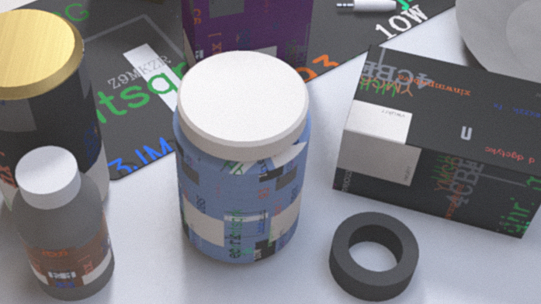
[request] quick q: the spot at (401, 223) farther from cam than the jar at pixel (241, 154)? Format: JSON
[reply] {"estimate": true}
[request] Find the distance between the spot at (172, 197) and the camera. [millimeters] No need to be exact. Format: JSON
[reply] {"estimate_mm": 475}
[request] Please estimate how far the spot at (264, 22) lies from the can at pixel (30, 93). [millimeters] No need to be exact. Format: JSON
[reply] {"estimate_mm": 194}
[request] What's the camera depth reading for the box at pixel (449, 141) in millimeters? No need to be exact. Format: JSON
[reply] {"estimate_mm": 436}
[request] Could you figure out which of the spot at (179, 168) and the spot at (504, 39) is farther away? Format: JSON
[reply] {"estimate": "spot at (504, 39)"}
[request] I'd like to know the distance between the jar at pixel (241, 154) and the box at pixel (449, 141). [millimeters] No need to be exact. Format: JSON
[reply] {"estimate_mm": 137}
